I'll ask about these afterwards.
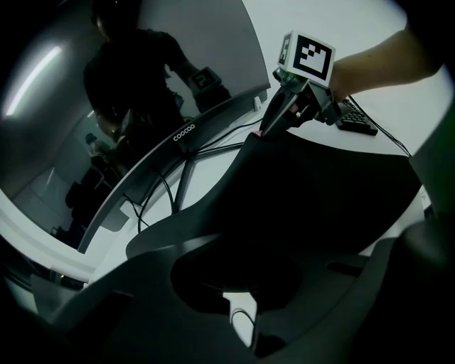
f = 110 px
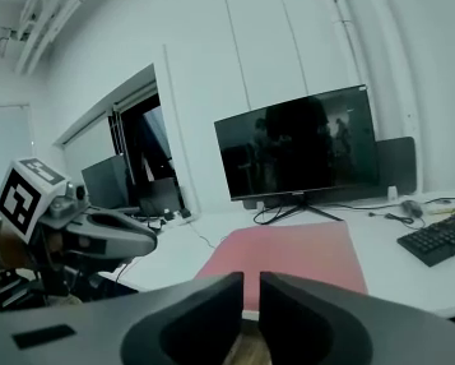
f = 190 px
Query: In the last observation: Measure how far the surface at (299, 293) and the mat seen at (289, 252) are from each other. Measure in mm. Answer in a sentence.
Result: A straight line from the surface at (299, 293) to the mat seen at (289, 252) would be 507 mm long.
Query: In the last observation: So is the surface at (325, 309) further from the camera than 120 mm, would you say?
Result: no
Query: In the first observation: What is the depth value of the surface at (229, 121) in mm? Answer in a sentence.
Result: The surface at (229, 121) has a depth from the camera of 356 mm.
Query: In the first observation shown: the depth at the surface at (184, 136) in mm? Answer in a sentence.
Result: Measured from the camera, the surface at (184, 136) is 169 mm away.
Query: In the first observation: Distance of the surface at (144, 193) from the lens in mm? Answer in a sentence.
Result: The picture puts the surface at (144, 193) at a depth of 243 mm.
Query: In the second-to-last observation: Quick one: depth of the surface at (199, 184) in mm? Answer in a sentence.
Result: The distance between the lens and the surface at (199, 184) is 232 mm.
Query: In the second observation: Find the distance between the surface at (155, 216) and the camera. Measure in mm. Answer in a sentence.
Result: The surface at (155, 216) has a depth from the camera of 1311 mm.
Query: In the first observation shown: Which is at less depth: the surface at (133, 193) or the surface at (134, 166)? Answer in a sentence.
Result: Of the two, the surface at (133, 193) and the surface at (134, 166), the one nearest the camera is the surface at (134, 166).
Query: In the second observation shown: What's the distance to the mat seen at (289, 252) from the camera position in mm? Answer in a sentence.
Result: The mat seen at (289, 252) lies at roughly 539 mm from the camera.
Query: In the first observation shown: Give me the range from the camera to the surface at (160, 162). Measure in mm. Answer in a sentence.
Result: The estimated depth of the surface at (160, 162) from the camera is 242 mm.
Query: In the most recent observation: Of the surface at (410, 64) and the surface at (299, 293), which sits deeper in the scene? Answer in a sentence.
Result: Comparing the surface at (299, 293) and the surface at (410, 64), the more distant object is the surface at (410, 64).
